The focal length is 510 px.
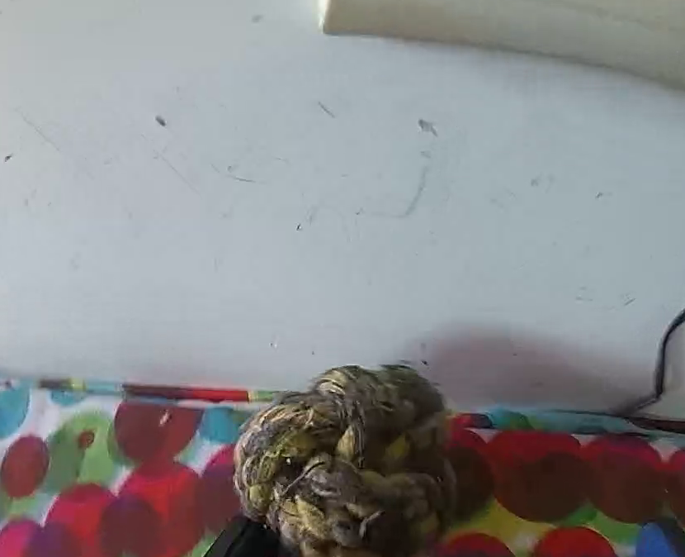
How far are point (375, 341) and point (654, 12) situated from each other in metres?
0.106

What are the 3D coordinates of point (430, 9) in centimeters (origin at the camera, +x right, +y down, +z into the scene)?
(1.1, -4.3, 7.1)

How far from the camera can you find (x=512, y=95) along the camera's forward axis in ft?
0.276

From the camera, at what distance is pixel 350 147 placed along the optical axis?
0.098 meters

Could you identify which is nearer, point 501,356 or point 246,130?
point 246,130

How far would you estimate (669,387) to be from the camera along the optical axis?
0.442 ft

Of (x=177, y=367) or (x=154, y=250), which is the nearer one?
(x=154, y=250)

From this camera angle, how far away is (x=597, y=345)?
0.417 feet

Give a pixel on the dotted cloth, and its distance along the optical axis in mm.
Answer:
(45, 526), 137 mm

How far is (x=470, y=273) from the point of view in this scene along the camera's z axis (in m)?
0.117

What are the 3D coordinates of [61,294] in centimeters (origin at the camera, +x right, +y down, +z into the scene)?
(-8.9, 0.0, 14.3)

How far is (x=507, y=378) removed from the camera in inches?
5.66

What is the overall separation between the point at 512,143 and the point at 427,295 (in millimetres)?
46

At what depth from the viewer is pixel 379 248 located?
116mm

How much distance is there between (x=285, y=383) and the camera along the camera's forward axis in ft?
0.527

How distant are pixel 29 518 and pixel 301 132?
15.2 cm

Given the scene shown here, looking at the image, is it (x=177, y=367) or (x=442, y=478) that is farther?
(x=177, y=367)

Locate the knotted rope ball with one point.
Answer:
(347, 472)

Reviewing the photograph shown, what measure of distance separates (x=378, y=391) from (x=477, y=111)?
0.216 ft
